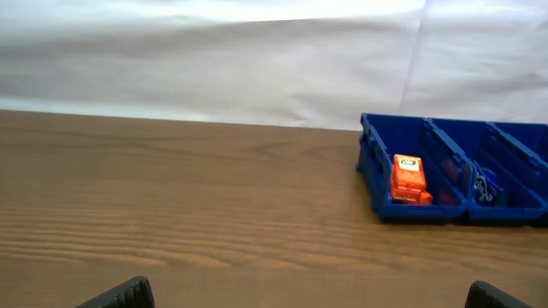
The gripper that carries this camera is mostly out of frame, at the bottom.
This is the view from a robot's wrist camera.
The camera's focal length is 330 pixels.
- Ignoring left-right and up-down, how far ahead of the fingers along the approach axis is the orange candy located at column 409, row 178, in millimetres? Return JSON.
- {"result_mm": 301}
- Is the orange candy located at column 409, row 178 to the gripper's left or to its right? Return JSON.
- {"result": "right"}
